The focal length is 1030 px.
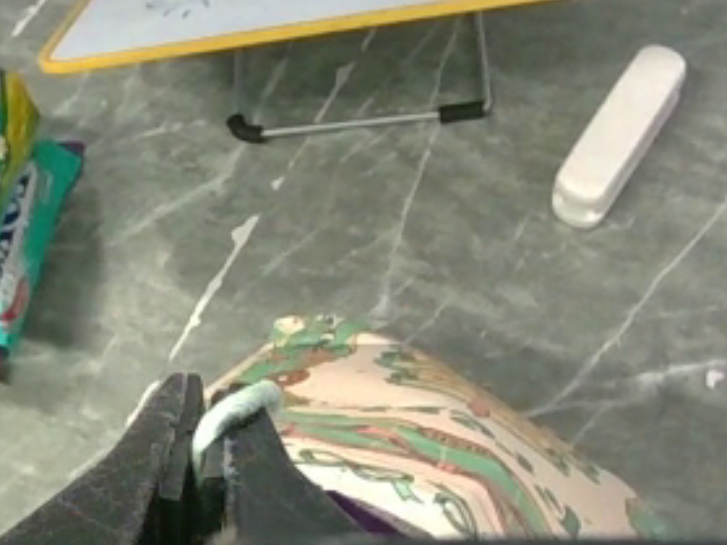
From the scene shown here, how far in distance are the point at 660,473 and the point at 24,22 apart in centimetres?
48.8

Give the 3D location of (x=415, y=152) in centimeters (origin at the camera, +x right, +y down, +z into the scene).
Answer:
(2.9, -7.0, 60.6)

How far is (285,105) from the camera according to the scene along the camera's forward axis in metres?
0.628

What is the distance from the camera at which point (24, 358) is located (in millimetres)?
570

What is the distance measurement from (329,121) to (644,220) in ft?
0.621

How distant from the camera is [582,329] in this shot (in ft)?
1.806

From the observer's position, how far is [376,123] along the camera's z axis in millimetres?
616

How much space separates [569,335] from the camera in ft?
1.805

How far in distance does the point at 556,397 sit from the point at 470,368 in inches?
1.79

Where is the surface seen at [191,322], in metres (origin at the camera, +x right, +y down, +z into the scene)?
(-0.097, 0.028, 0.571)

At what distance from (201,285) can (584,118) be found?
0.240 m

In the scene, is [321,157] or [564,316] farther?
[321,157]

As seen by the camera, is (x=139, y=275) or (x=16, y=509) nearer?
(x=16, y=509)

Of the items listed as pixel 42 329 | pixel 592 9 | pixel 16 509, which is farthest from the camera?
pixel 592 9

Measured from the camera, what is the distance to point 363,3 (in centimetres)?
49.1

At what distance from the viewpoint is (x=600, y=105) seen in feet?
1.994

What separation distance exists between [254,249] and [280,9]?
0.145 meters

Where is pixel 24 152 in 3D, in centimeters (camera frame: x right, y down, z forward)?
(-18.6, -6.6, 54.7)

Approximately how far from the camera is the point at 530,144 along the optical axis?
60.2 cm

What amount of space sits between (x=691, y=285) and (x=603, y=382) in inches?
2.84

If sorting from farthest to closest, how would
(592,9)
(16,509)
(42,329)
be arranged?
(592,9) → (42,329) → (16,509)

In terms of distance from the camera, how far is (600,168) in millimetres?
549
